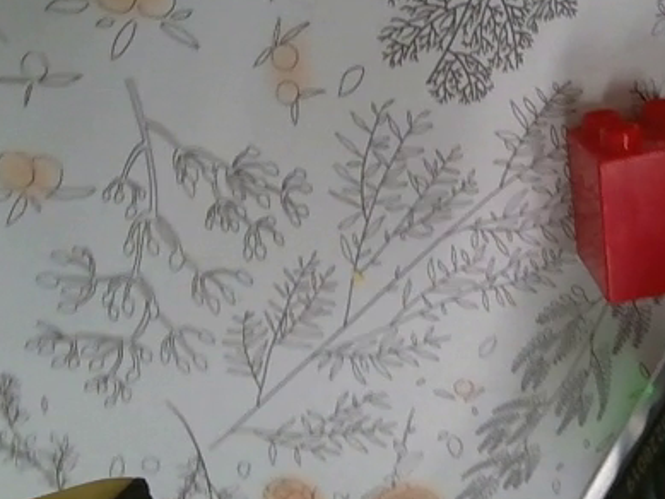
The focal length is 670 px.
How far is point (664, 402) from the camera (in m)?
0.219
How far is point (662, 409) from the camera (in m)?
0.219
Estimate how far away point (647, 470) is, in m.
0.222
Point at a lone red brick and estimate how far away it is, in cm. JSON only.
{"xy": [650, 200], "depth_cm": 15.6}
